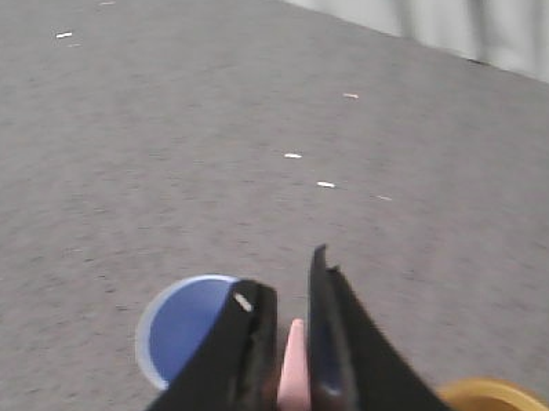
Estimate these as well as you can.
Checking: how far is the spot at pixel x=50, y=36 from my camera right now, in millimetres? 785 mm.
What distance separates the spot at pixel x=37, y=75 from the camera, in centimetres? 74 cm.
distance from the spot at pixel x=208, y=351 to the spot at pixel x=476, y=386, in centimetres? 29 cm.
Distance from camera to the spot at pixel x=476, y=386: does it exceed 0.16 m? Yes.
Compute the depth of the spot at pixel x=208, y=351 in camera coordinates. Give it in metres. 0.09 m.
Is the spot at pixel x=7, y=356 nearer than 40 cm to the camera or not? No.
